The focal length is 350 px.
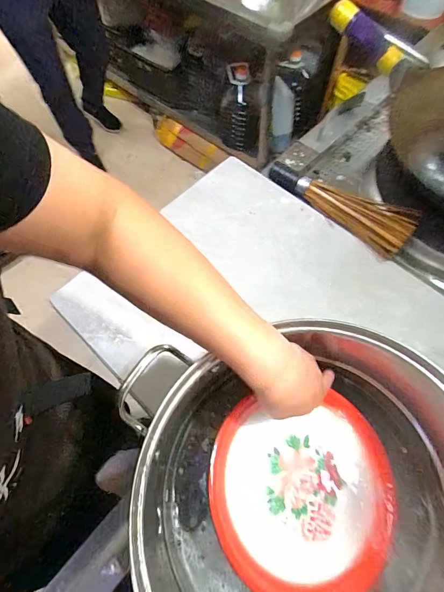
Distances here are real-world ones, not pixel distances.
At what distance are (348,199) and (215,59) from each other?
1.05 metres

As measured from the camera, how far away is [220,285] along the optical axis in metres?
0.32

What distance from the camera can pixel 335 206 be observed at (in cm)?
67.7

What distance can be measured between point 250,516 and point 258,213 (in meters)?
0.51

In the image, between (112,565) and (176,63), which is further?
(176,63)

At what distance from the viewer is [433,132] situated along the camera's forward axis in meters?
0.72

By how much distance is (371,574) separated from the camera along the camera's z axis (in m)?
0.40

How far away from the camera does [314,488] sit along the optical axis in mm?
434

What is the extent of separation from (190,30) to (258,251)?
46.38 inches

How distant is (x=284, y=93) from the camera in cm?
134.4

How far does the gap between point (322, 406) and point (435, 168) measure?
593 millimetres

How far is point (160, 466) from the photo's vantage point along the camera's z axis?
457 millimetres

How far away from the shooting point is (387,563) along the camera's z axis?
0.40 metres

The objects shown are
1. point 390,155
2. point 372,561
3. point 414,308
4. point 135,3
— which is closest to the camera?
point 372,561

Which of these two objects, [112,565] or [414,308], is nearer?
[112,565]

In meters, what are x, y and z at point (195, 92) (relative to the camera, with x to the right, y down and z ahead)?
(-0.118, -0.922, 1.565)

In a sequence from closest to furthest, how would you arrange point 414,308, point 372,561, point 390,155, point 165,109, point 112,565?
point 372,561, point 112,565, point 414,308, point 390,155, point 165,109

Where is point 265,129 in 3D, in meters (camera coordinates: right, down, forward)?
(0.187, -0.711, 1.471)

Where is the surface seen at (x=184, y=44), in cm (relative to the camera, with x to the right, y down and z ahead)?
(-15.4, -103.9, 142.4)

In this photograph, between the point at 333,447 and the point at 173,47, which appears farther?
the point at 173,47

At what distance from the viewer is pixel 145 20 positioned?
1460 millimetres

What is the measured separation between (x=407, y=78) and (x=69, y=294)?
79.2 centimetres

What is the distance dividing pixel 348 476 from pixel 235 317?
292mm
